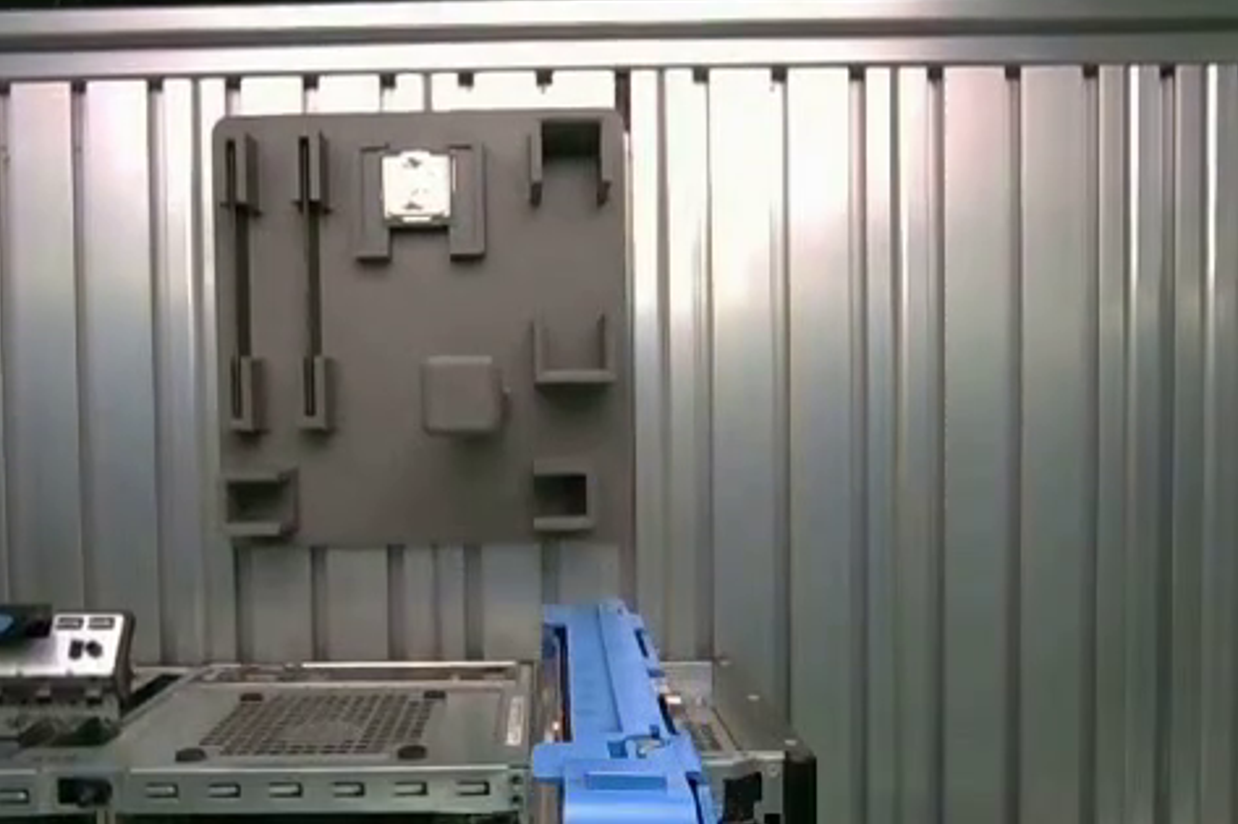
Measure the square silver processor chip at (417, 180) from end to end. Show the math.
Real size ~ 3.4 cm
Edge pixels: (417, 153), (417, 223)
Size in the image = 223 - 153 = 70 px
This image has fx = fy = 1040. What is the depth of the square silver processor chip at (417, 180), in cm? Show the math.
Depth = focal length * real size / size in the image = 1040 * 3.4 / 70 = 50.5 cm
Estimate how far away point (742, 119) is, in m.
0.526
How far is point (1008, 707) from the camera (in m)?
0.534
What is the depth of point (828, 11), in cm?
52.3
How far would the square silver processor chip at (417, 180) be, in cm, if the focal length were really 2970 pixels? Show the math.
Depth = focal length * real size / size in the image = 2970 * 3.4 / 70 = 144.3 cm
